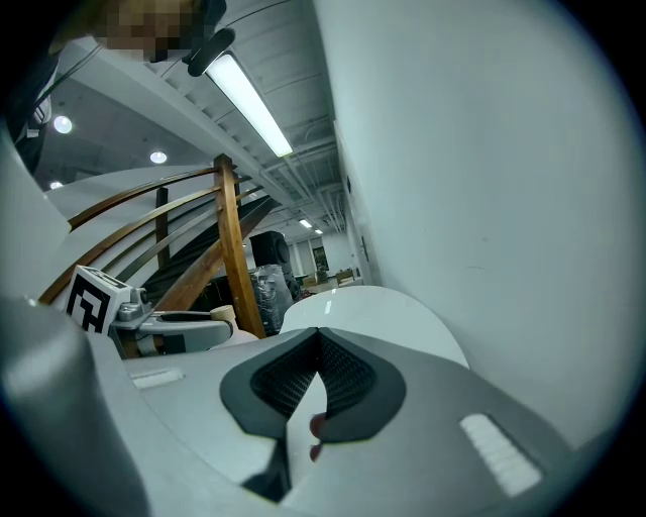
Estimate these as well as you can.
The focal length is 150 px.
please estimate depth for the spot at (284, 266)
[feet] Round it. That's 9 ft.
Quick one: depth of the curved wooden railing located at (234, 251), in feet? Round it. Close to 4 ft.
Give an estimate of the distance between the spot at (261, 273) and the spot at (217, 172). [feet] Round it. It comes to 4 ft.
